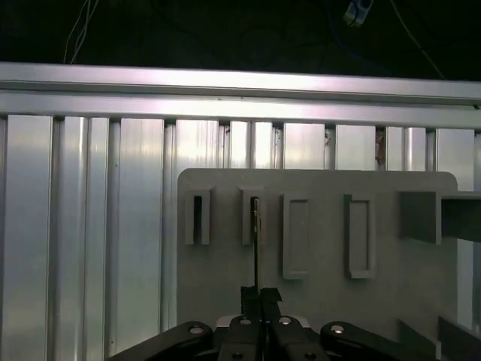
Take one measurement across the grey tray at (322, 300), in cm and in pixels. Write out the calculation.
Physical size ≈ 20.6 cm
Opposite edges: (178, 251), (456, 256)
Apparent size = √((456 - 178)² + (256 - 251)²) = 278 px
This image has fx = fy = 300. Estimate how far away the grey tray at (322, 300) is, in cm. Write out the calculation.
Depth = focal length · physical size / apparent size = 300 · 20.6 / 278 = 22.2 cm
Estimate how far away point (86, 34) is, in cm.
103.7
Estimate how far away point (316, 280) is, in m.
0.213
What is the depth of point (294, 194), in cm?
20.4
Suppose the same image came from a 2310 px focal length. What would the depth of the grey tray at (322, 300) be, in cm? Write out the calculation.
Depth = focal length · physical size / apparent size = 2310 · 20.6 / 278 = 171.2 cm
